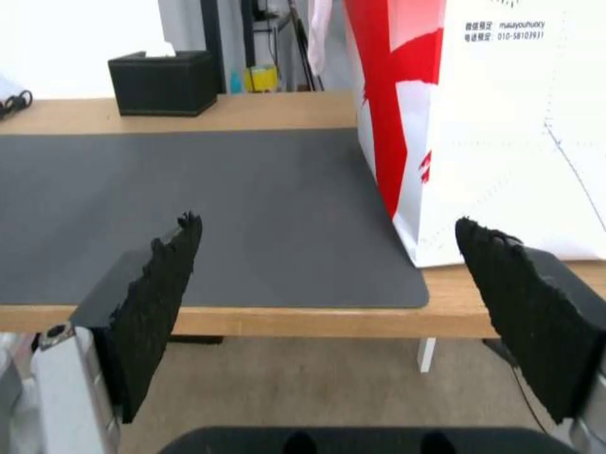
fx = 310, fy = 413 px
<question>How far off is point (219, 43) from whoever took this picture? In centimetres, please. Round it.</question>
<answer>It's about 96 centimetres away.</answer>
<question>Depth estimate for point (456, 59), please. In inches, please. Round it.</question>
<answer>9 inches from the camera.</answer>
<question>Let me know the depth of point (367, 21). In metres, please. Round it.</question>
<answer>I'd say 0.30 metres.</answer>
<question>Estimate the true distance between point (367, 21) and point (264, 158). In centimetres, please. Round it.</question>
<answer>approx 26 centimetres</answer>
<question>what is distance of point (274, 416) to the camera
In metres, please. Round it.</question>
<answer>It's 1.05 metres away.</answer>
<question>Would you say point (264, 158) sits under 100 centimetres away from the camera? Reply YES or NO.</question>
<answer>YES.</answer>
